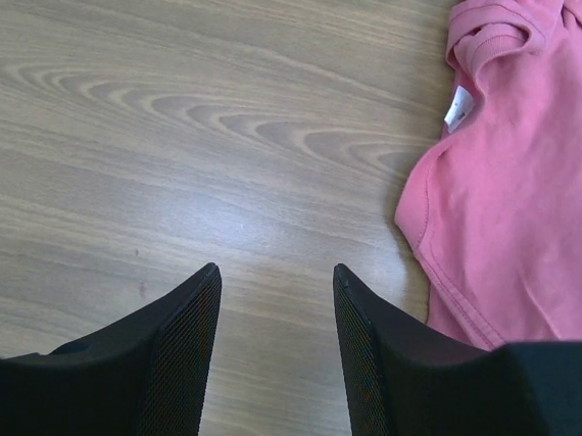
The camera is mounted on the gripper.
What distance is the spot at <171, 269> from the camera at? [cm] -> 27.7 centimeters
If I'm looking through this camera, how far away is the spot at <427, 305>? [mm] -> 290 millimeters
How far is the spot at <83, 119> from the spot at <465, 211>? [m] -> 0.285 meters
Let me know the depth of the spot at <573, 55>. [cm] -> 30.6 centimeters
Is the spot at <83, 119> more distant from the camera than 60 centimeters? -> no
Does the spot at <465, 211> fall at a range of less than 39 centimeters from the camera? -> yes
